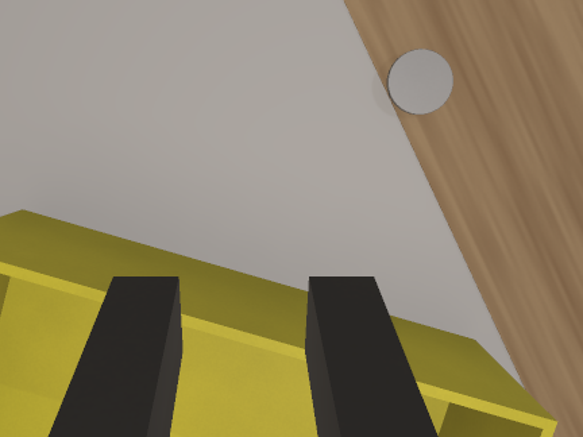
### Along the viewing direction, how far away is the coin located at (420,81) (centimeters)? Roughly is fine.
16

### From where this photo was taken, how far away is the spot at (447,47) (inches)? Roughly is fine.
6

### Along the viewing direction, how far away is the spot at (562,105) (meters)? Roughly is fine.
0.16

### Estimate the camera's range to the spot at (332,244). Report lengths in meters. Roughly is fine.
0.17

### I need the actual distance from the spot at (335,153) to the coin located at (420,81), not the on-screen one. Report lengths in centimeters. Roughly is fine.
3

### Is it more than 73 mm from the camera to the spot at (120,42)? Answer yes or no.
Yes

